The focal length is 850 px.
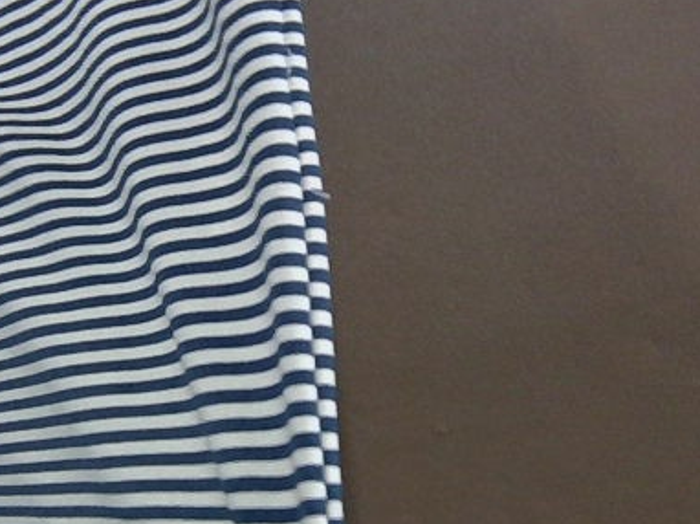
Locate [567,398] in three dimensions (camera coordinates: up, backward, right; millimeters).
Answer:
(-40, -249, 62)

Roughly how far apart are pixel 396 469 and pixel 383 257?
0.064 metres

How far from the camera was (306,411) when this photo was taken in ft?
0.675

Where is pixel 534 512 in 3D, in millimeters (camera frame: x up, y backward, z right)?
(-72, -247, 53)

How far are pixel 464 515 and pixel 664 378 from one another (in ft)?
0.225

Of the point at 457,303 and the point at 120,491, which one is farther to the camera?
the point at 457,303

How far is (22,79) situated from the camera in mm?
271

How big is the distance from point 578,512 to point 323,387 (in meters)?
0.090

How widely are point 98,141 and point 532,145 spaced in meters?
0.129

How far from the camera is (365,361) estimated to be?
0.838 ft

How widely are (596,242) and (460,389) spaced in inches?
2.25

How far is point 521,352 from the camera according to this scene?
25.1cm

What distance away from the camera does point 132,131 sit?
251 millimetres

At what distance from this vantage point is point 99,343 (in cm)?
24.2

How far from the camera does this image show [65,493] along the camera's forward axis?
0.235 meters

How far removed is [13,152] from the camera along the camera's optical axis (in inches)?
10.30

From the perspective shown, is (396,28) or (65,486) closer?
(65,486)

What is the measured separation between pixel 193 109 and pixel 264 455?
103 millimetres

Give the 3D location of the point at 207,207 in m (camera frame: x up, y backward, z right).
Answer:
(0.015, -0.235, -0.040)

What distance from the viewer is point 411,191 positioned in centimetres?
25.9
